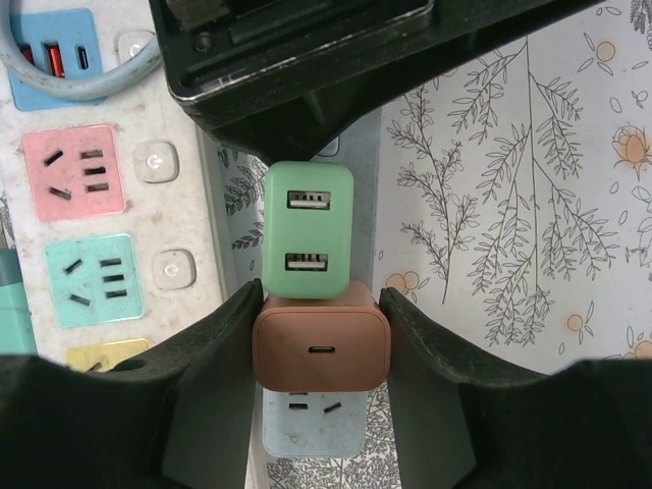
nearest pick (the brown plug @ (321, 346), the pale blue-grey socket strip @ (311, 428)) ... The brown plug
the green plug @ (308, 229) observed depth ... 114 millimetres
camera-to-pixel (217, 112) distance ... 78 millimetres
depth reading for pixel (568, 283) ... 199 millimetres
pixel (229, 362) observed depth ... 95 millimetres
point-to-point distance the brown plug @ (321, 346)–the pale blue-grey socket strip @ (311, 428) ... 66 millimetres
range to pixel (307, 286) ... 117 millimetres
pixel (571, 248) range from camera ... 198 millimetres
